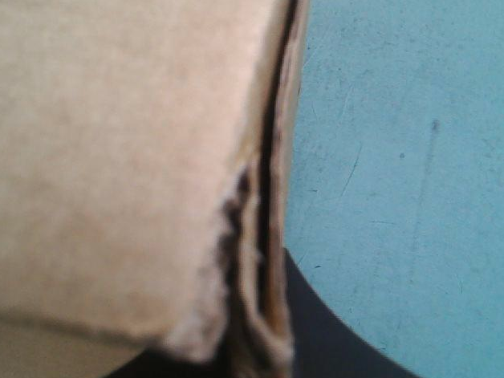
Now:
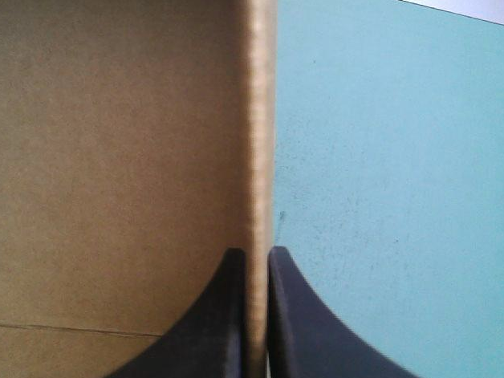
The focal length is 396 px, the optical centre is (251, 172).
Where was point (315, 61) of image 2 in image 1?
out of view
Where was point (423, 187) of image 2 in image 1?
out of view
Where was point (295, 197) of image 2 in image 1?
[454, 99]
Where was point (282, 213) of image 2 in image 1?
[434, 122]
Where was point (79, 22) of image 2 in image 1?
out of view
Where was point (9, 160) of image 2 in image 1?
out of view
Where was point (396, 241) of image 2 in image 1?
out of view
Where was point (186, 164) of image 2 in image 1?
out of view
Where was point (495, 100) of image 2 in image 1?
out of view
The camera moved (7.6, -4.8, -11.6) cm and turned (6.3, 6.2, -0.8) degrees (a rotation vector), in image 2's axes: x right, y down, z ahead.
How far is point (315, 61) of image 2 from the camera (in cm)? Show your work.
Same point in image 1: out of view, so can't triangulate
Depth by eye ~ 52.5 cm
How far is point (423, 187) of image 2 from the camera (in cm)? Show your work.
Same point in image 1: out of view, so can't triangulate
Depth by eye ~ 48.1 cm
